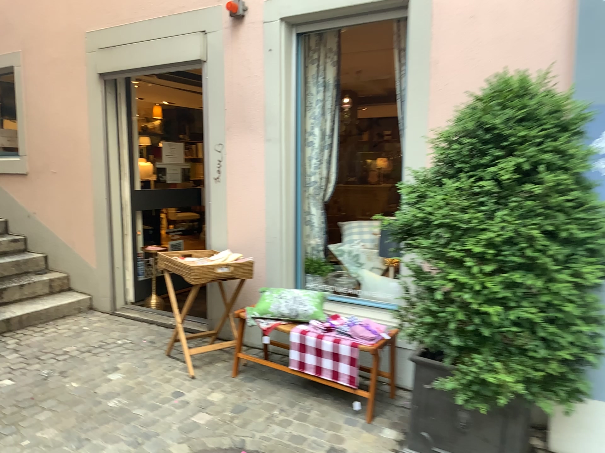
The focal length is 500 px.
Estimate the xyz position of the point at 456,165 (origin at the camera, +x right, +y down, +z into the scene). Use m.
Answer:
(0.68, -0.26, 2.15)

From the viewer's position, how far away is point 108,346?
12.6 feet

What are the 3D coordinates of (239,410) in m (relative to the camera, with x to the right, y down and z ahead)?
(-0.33, 1.04, 2.86)

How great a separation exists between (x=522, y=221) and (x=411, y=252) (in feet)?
2.00

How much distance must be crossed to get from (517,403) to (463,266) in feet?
2.39

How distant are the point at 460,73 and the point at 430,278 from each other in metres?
1.40

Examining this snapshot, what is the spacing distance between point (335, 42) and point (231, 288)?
204cm

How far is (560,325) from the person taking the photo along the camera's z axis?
1.95 meters

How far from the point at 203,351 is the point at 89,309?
1829 millimetres

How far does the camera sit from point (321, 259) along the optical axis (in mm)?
3900

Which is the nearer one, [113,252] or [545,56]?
[545,56]

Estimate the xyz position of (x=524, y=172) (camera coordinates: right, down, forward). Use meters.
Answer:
(0.92, -0.22, 2.03)

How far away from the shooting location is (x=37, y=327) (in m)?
4.27

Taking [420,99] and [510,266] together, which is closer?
[510,266]

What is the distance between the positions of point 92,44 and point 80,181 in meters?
1.30

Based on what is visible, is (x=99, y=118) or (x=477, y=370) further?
(x=99, y=118)

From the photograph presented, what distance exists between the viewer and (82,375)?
10.8ft

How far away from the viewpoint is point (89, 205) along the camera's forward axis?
4797 millimetres

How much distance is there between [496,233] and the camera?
1.88m

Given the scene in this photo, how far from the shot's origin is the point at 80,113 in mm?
4820

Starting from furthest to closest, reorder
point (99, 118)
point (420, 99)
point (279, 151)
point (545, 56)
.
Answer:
1. point (99, 118)
2. point (279, 151)
3. point (420, 99)
4. point (545, 56)

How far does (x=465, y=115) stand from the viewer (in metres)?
2.20

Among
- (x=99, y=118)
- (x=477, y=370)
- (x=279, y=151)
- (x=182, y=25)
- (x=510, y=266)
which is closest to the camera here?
(x=510, y=266)
